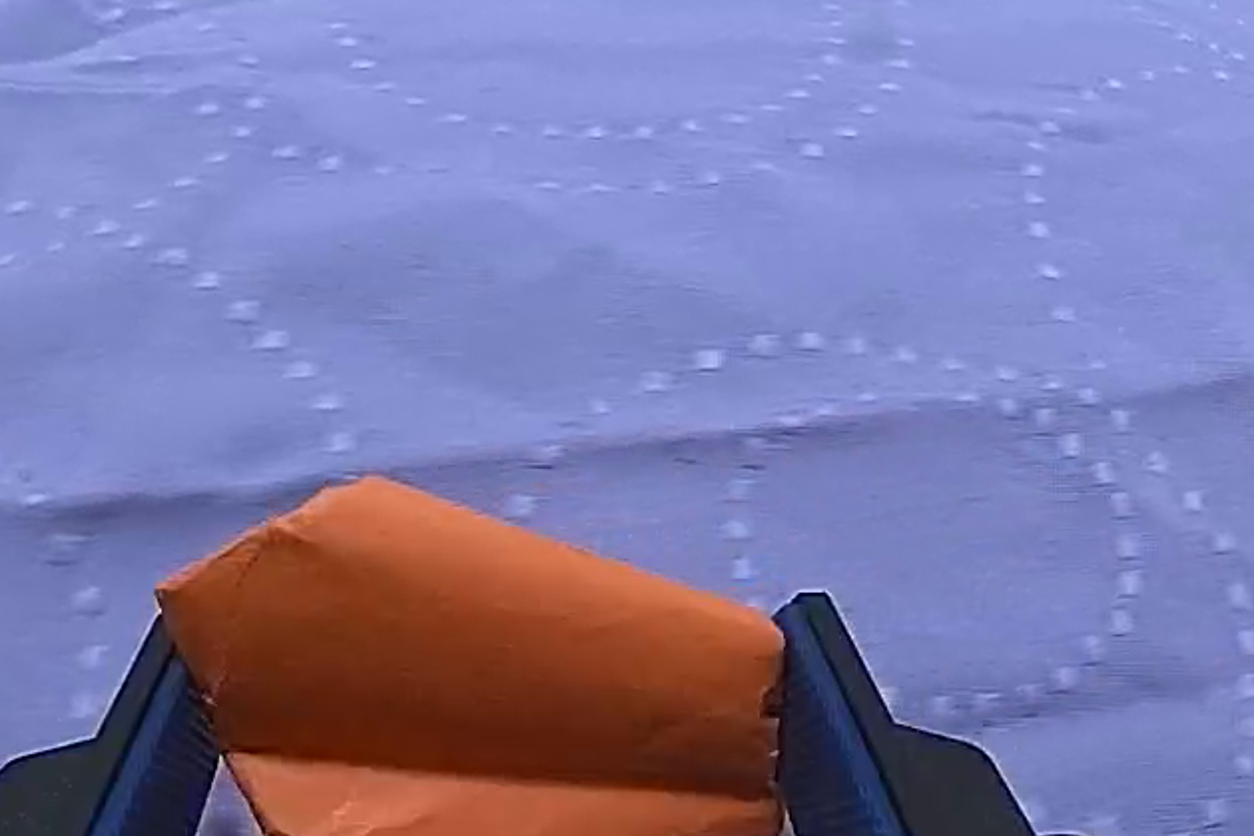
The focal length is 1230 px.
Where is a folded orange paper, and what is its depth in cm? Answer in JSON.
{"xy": [475, 693], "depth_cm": 10.6}
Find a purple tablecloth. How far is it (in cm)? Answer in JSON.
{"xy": [276, 110], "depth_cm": 21.3}
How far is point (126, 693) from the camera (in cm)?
10.0
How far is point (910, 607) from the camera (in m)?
0.146
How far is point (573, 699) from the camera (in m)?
0.107
